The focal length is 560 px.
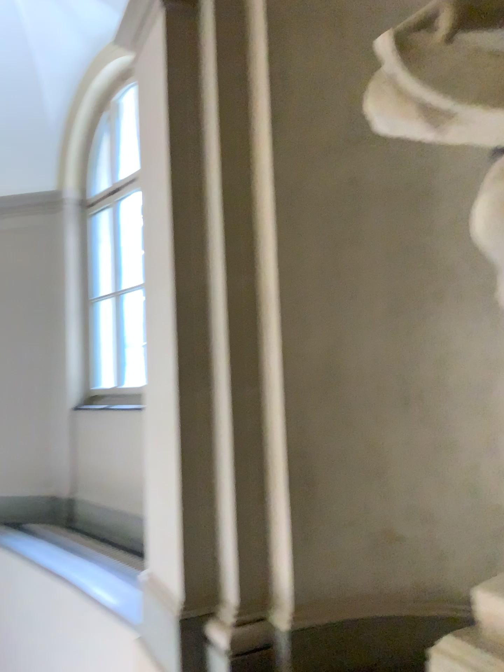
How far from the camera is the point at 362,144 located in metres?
2.55

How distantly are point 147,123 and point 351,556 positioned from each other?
7.20ft

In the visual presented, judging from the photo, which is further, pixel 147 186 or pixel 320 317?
pixel 147 186

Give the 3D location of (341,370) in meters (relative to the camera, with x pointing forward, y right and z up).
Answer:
(2.44, 0.38, -0.16)

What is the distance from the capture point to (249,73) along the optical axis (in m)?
2.58

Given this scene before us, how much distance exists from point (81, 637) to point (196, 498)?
1.83 metres

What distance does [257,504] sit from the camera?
244 centimetres

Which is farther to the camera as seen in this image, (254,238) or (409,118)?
(254,238)

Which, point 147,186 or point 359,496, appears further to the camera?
point 147,186

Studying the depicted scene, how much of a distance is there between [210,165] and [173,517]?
158 centimetres

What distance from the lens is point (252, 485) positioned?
2.45 metres

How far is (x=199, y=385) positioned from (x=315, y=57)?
1.58 m

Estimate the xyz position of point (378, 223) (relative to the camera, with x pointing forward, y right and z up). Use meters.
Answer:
(2.50, 0.56, 0.49)

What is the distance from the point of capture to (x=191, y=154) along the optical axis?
8.65 feet

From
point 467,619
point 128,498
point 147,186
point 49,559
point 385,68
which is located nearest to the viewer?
point 385,68

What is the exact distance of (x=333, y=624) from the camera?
2291 mm

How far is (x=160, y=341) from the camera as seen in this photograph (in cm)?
258

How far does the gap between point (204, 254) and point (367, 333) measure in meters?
0.82

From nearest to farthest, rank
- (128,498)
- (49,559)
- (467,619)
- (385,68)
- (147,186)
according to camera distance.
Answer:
(385,68) → (467,619) → (147,186) → (49,559) → (128,498)

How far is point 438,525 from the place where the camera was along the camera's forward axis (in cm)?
236

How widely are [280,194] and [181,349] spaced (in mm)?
820

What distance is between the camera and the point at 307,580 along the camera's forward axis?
2.32 meters

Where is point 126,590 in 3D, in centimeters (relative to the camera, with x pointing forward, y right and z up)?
(337, -76, -154)
